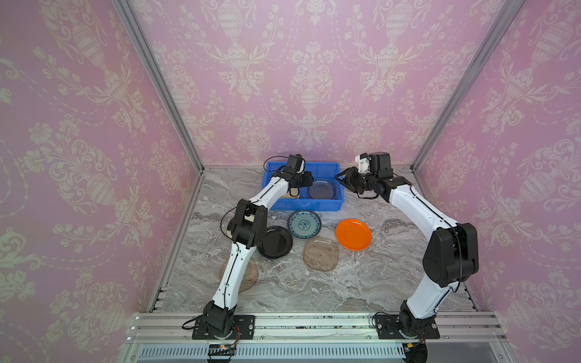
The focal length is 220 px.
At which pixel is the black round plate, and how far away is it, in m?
(271, 244), 0.946 m
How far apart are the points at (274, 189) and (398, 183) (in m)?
0.385
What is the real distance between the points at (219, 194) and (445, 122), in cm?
111.3
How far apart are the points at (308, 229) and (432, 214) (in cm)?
54.6
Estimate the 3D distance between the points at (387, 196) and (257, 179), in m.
0.711
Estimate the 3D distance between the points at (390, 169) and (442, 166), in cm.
52.7
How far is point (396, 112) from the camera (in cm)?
101.7
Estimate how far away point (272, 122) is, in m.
1.060
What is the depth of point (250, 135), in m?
1.111
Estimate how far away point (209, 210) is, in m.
1.063
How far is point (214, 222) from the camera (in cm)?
102.3
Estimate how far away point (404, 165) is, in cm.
127.5
